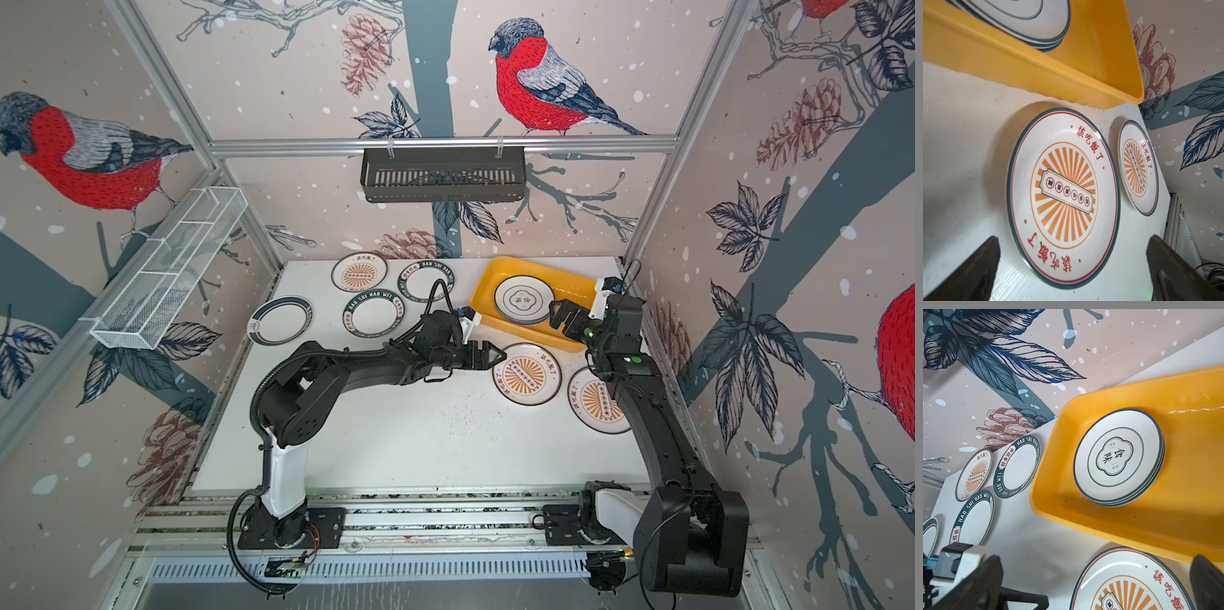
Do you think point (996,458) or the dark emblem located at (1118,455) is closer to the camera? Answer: It looks like the dark emblem located at (1118,455) is nearer.
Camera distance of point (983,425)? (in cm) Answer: It's 64.2 cm away.
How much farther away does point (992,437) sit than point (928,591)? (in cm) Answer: by 43.8 cm
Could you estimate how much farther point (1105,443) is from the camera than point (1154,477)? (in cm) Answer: Approximately 9.6 cm.
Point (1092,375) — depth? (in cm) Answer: Maybe 47.8 cm.
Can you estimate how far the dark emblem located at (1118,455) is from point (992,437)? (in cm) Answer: I get 49.0 cm.
